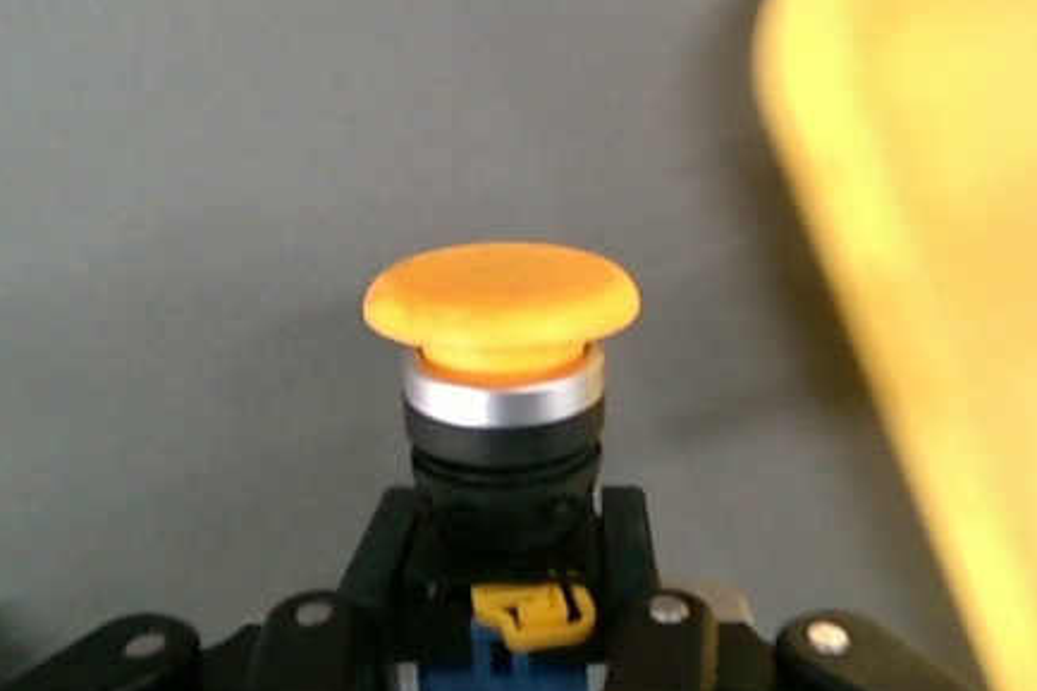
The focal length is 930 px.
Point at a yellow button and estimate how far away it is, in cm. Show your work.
Pixel: (507, 309)
Endpoints: (364, 312), (636, 312)
Size in the image = 636 - 364 = 272 px
True size: about 4.0 cm
Distance = focal length * true size / size in the image = 930 * 4.0 / 272 = 13.7 cm
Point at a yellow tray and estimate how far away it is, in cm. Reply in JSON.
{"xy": [1033, 56], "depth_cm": 23.0}
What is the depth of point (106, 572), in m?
0.274
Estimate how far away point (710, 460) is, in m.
0.264
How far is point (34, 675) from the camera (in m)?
0.105
